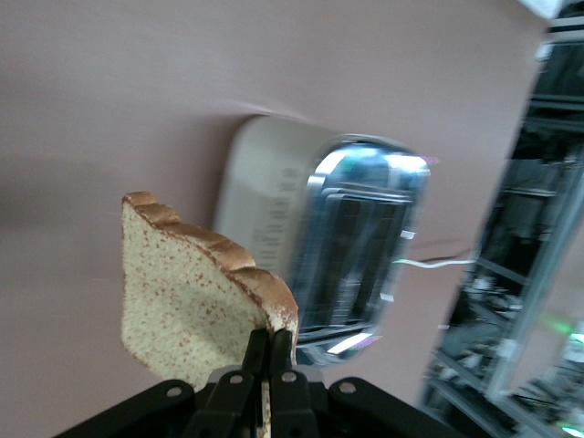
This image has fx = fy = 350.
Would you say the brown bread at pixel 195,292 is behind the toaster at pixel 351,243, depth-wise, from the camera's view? No.
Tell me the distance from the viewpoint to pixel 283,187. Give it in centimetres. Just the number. 32.3
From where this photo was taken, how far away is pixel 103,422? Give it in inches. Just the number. 3.7
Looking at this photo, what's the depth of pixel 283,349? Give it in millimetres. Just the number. 141
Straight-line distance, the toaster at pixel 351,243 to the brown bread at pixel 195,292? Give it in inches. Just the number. 7.8
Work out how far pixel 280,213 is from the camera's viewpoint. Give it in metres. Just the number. 0.325
